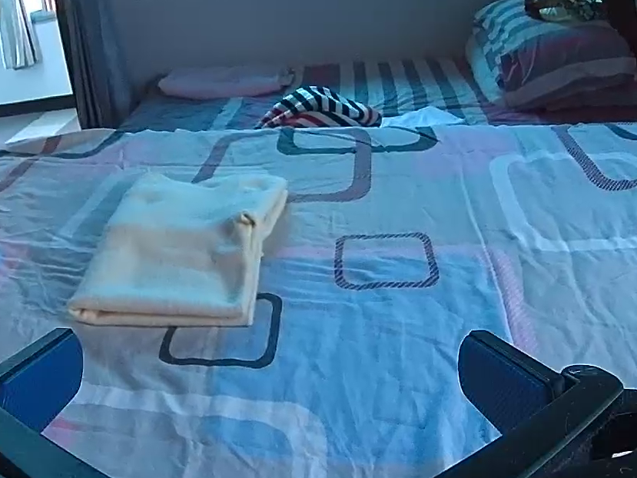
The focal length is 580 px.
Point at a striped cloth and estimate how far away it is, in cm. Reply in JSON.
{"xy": [309, 107], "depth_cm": 141.1}
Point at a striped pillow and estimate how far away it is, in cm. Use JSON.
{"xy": [526, 61], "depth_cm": 164.7}
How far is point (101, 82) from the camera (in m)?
2.407
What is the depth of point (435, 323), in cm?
49.5
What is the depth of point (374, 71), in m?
2.215
